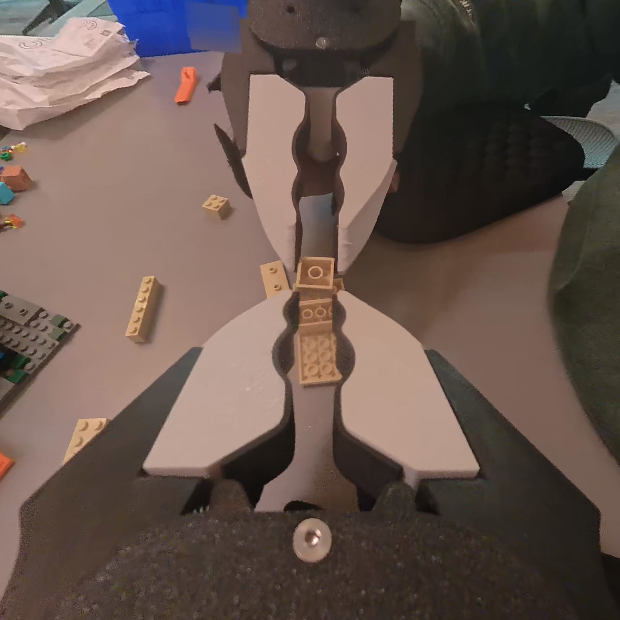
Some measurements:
* **proximity winner the small tan brick at pixel (314, 274) vs the grey table at pixel (100, 224):** The small tan brick
* **estimated depth of the green sleeve at pixel (516, 16):** 23.1 centimetres
* **the spot at pixel (35, 393) depth value:** 20.3 centimetres
* **distance from camera to the spot at pixel (503, 91):** 27.2 centimetres
* **farthest of the spot at pixel (285, 76) and the spot at pixel (599, 187):** The spot at pixel (599, 187)
